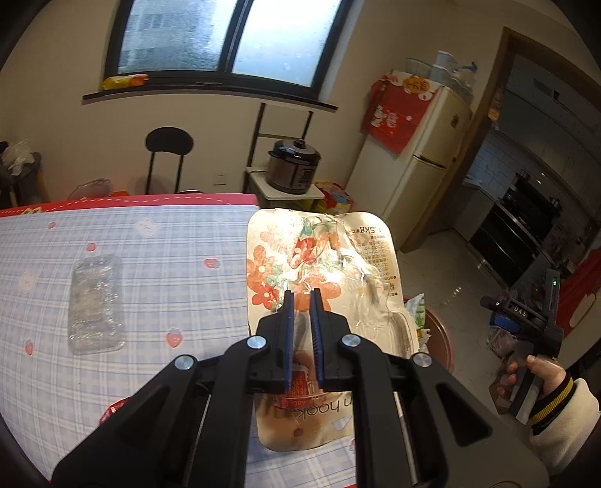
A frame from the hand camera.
> Taking depth into account, what's the distance between the large floral packaging bag at (x=319, y=258) and the pressure cooker at (x=295, y=165) (centimeters)? No need to be exact.
109 centimetres.
> Depth reading at the large floral packaging bag at (x=319, y=258) (centimeters)? No need to be exact.
15 centimetres.
> i need the depth for the black chair at (x=169, y=149)
Report lengths in centimeters. No need to be exact.
83 centimetres.
> Which one is closer up, the blue checked tablecloth at (x=150, y=270) or the cream refrigerator at (x=420, y=165)?
The blue checked tablecloth.
> Compute the depth of the spot at (x=456, y=122) in camera coordinates. Report lengths in centimeters. No need to be exact.
111 centimetres.
> depth from camera for the pressure cooker at (x=295, y=165)
Report lengths in centimeters. No need to be exact.
116 centimetres.
